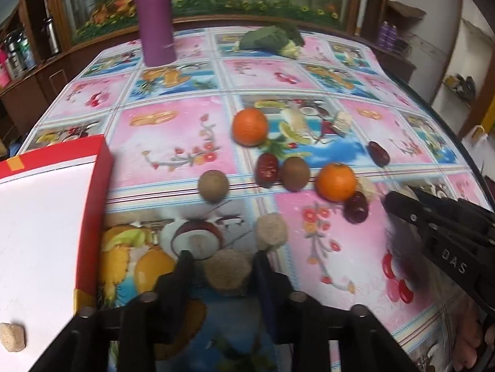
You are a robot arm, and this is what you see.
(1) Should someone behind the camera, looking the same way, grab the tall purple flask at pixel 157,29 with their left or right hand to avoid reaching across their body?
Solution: left
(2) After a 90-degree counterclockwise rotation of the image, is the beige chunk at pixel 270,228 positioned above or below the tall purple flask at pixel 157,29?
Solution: above
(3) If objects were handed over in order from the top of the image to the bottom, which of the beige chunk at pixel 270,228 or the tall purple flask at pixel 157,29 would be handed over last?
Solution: the beige chunk
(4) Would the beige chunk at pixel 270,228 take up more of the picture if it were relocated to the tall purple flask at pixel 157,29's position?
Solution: no
